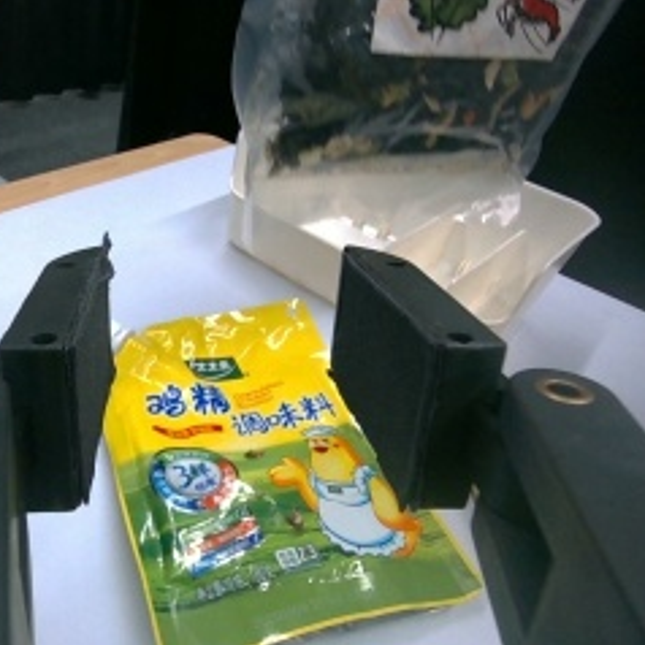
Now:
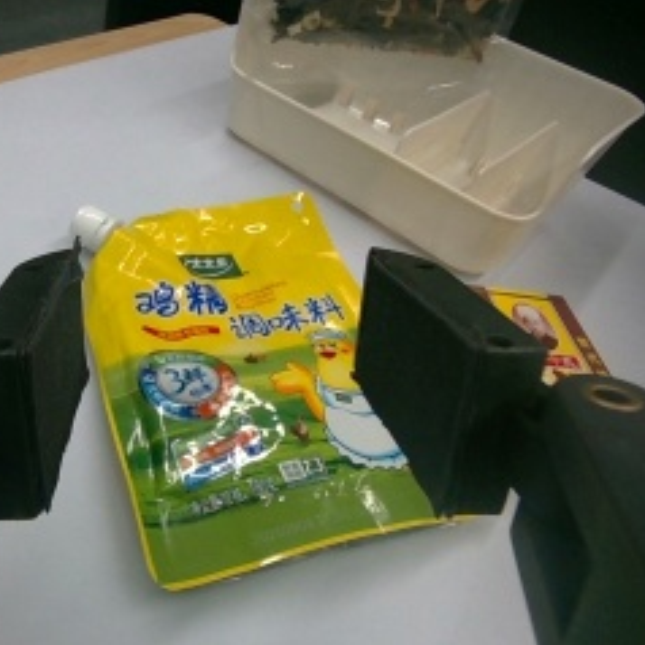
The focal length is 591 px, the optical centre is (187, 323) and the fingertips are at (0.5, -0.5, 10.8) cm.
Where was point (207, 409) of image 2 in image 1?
[211, 501]
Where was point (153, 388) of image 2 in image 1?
[162, 483]
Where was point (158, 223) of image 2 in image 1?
[166, 331]
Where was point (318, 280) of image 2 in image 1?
[312, 379]
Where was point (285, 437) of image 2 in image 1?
[281, 527]
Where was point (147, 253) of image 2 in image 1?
[157, 358]
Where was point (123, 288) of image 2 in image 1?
[135, 391]
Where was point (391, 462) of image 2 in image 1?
[379, 548]
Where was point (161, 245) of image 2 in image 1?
[169, 350]
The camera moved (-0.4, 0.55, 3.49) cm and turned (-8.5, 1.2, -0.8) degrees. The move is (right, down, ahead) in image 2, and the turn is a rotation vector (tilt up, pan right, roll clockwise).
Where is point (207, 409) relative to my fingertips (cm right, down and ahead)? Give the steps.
Same point in image 1: (211, 501)
Lens distortion: small
Corrected for the turn = (211, 501) rotated by (8.5, -1.2, 0.8) degrees = (196, 409)
Disparity in x = 196 - 207 = -11 px
Pixels from centre = 196 - 187 = 9 px
Depth = (focal length × move right - pixels from centre × move ahead) / disparity = (591 × (-0.4) - 9 × 3.49) / (-11) = (-236.4 - 31.41) / (-11) = -267.81 / (-11) = 24.3 cm
Right of the camera = (x - centre x) × depth / focal length = (207 - 187) × 24.3 / 591 = 0.8 cm
Down from the camera = (y - centre y) × depth / focal length = (409 - 323) × 24.3 / 591 = 3.5 cm
From the fingertips = (right, down, depth) - fingertips = (0.8, 3.5, 24.3) - (0.5, -0.5, 10.8) = (0.3, 4.0, 13.5) cm
Is that point where the fingertips would close? no
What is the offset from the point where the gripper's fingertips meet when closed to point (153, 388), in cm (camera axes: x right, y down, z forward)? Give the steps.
Same point in image 1: (162, 483)
Lens distortion: small
Corrected for the turn = (162, 483) rotated by (8.5, -1.2, 0.8) degrees = (149, 392)
Disparity in x = 149 - 153 = -4 px, too small to triangulate
Depth by eye ≈ 24.2 cm
Right of the camera = (x - centre x) × depth / focal length = (153 - 187) × 24.2 / 591 = -1.4 cm
Down from the camera = (y - centre y) × depth / focal length = (388 - 323) × 24.2 / 591 = 2.7 cm
From the fingertips = (right, down, depth) - fingertips = (-1.4, 2.7, 24.2) - (0.5, -0.5, 10.8) = (-1.9, 3.2, 13.4) cm
Is that point where the fingertips would close? no
